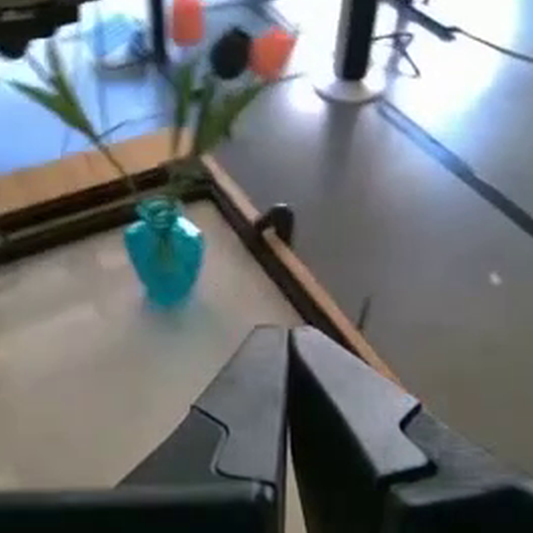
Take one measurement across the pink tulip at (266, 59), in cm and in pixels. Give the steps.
Real span ≈ 4.8 cm
Edges: (258, 76), (282, 29)
Apparent span = √((282 - 258)² + (76 - 29)²) = 53 px
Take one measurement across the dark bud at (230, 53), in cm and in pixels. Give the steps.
Real span ≈ 4.1 cm
Edges: (220, 75), (242, 31)
Apparent span = √((242 - 220)² + (75 - 31)²) = 49 px
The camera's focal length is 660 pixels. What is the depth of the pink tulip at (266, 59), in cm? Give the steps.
Depth = focal length × real span / apparent span = 660 × 4.8 / 53 = 59.8 cm
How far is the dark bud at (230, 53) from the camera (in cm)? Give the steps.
Depth = focal length × real span / apparent span = 660 × 4.1 / 49 = 55.2 cm
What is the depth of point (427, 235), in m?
2.130
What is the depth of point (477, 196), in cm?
228.3
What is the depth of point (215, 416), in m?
0.072
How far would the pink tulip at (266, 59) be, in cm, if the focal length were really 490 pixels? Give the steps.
Depth = focal length × real span / apparent span = 490 × 4.8 / 53 = 44.4 cm
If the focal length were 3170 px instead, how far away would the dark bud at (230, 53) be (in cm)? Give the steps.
Depth = focal length × real span / apparent span = 3170 × 4.1 / 49 = 265.2 cm
